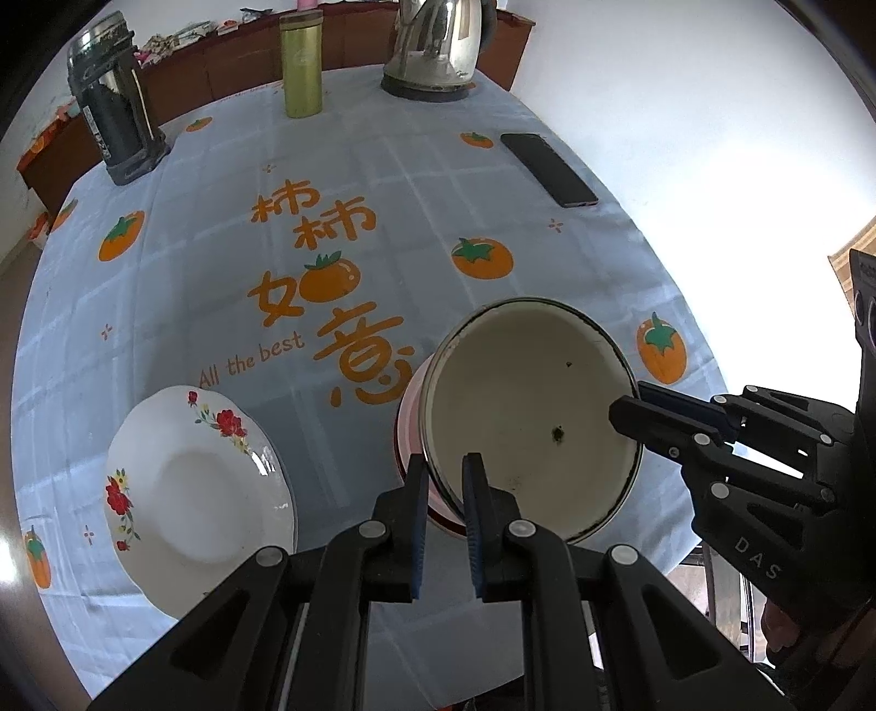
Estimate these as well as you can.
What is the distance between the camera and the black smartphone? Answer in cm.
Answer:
37.5
